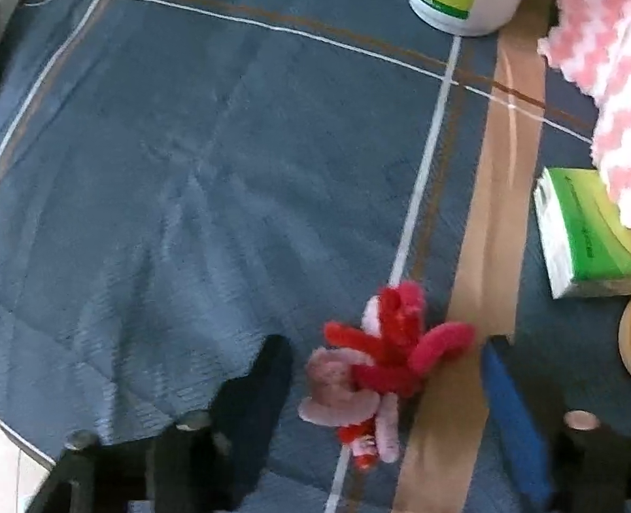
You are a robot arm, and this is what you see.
What distance separates pixel x=492, y=103 from the camera?
Its depth is about 6 inches.
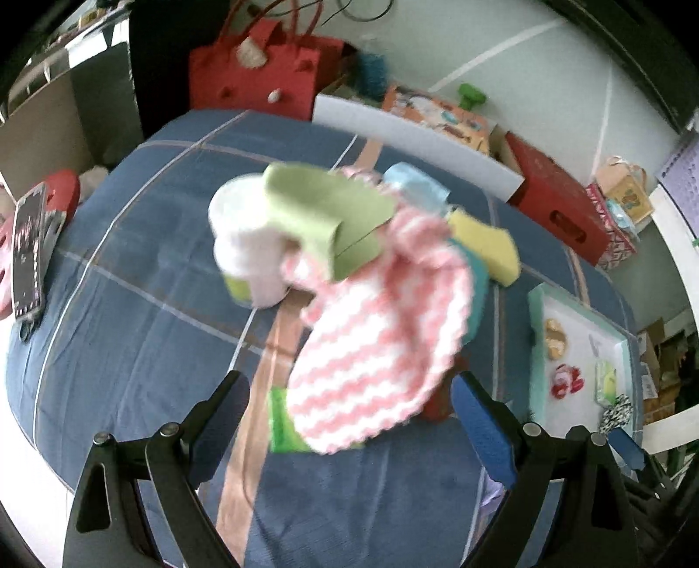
What distance separates pixel x=337, y=228 from the camera?
Its depth is about 4 inches.
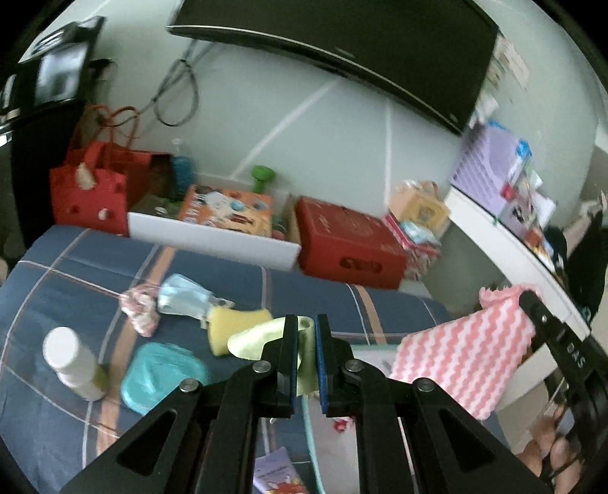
What distance separates pixel x=318, y=414 from the camera?
Its depth is about 11 inches.
